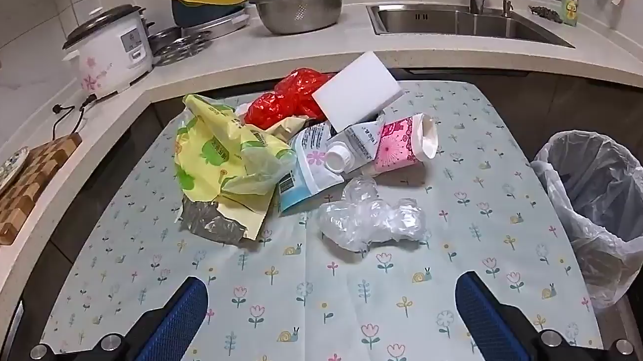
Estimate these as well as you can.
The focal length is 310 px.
To correct an aim that landed on the rice cooker at (x=109, y=52) when the white sponge block at (x=365, y=85) was the target, which way in the image should it move, left or right? Answer: right
Suppose the picture is mirrored top-to-bottom. Is the rice cooker at (x=109, y=52) then to the right or left of the pink paper cup at (x=408, y=141)? Answer: left
If a sonar at the camera pinged, whose echo would come back first, the rice cooker at (x=109, y=52) or the white sponge block at (x=365, y=85)? Answer: the white sponge block
If the rice cooker at (x=109, y=52) and the white sponge block at (x=365, y=85) were slid sideways until both sat on one line of sight from the camera, which would be hidden behind the other, the rice cooker at (x=109, y=52) or the white sponge block at (x=365, y=85)? Answer: the rice cooker
